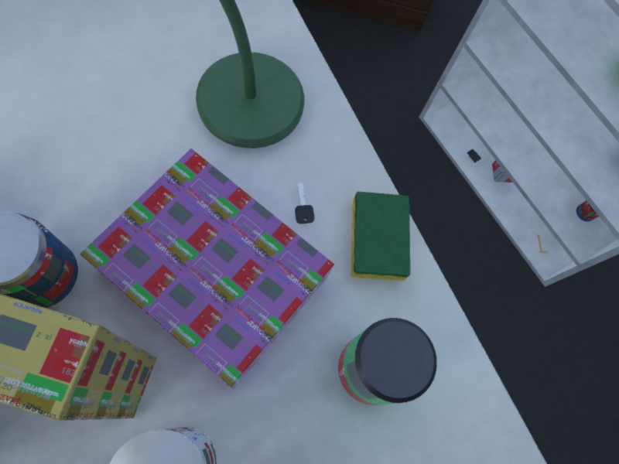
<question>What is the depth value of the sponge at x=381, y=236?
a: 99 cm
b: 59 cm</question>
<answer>b</answer>
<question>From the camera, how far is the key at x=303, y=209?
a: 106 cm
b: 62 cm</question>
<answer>b</answer>
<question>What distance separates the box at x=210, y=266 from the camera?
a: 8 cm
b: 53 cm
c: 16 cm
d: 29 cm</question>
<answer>b</answer>
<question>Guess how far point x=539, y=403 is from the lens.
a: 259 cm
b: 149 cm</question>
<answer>b</answer>
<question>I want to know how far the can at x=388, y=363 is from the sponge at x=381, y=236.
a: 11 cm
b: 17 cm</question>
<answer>b</answer>
